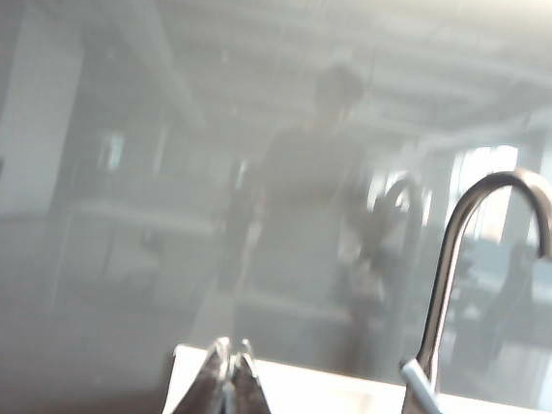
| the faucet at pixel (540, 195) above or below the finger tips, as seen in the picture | Above |
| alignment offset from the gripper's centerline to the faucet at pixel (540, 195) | Right by 26.7 cm / down by 14.1 cm |
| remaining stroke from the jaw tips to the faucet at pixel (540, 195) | 31.1 cm |
